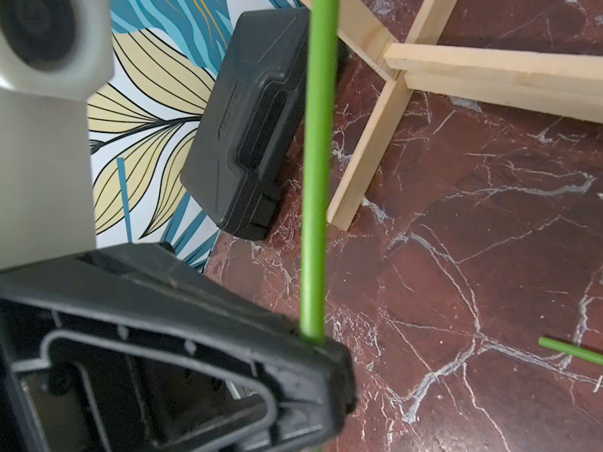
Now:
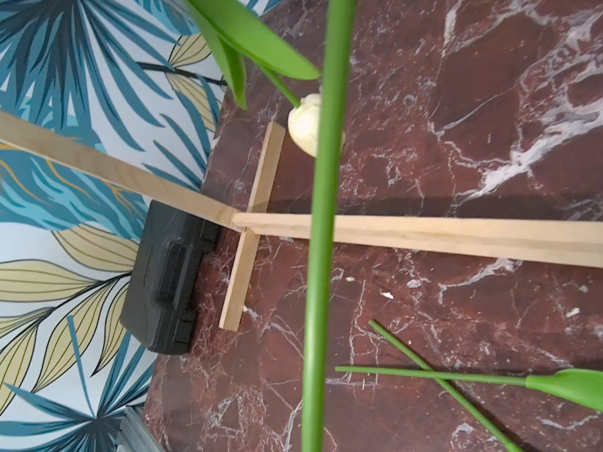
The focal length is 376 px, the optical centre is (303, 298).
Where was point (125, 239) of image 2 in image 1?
[197, 68]
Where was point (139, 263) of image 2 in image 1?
[213, 105]
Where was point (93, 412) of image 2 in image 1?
hidden
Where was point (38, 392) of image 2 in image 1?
hidden
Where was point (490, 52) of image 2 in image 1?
out of view
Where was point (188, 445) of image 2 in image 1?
hidden
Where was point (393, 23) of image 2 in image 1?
out of view
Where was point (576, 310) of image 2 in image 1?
out of view
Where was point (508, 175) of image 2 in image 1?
out of view
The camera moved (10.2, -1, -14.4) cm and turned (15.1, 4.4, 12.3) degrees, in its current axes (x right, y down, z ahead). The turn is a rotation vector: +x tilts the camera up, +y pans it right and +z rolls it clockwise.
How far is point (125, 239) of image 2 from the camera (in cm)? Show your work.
In image 1: (197, 68)
Lens distortion: small, but non-square pixels can throw off triangulation
Depth by eye: about 71.1 cm
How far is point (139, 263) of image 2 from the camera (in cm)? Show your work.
In image 1: (213, 105)
Lens distortion: small, but non-square pixels can throw off triangulation
Depth by eye: about 67.6 cm
